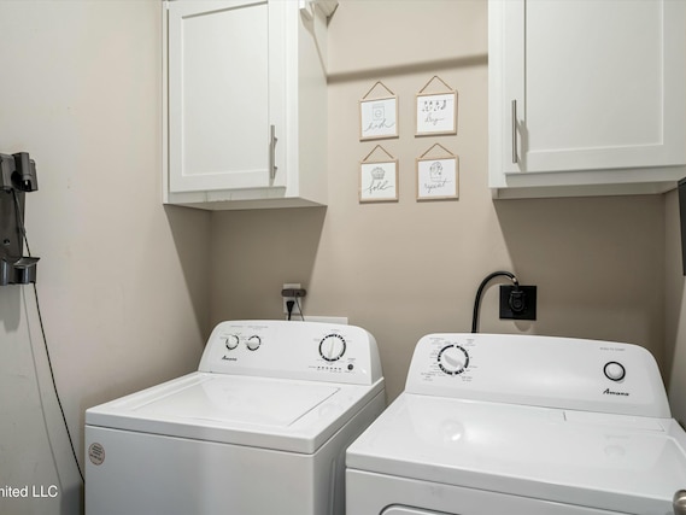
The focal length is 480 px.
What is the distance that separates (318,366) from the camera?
1560 millimetres

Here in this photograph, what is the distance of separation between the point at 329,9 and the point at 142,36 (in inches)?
27.2

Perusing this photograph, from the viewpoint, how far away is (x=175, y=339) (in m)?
1.79

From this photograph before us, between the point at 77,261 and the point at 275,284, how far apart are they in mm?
763

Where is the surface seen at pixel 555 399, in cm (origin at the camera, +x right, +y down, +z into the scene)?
(58, 39, 130)

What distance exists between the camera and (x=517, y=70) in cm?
133

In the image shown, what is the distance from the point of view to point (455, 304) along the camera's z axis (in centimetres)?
171

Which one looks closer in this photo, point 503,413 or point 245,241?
point 503,413

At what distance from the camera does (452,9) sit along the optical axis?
1.71 metres

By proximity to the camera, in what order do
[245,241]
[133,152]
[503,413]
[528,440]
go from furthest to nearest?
[245,241], [133,152], [503,413], [528,440]

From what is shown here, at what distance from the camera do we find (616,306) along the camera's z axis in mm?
1550

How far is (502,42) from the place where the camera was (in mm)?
1341

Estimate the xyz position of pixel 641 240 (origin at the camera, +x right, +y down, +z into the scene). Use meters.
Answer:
(0.95, -0.05, 1.53)

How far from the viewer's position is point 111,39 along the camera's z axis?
1478 millimetres

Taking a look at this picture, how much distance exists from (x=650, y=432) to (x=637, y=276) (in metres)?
0.57

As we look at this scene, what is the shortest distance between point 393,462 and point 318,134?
1199mm

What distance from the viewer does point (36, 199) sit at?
1240mm

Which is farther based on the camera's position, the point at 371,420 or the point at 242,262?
the point at 242,262

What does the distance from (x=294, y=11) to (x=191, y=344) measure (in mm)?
1283

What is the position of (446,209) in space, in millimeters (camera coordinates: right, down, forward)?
(374, -174, 1729)

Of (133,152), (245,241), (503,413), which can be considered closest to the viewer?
(503,413)

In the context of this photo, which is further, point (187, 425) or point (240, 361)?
point (240, 361)

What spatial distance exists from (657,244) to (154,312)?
1687mm
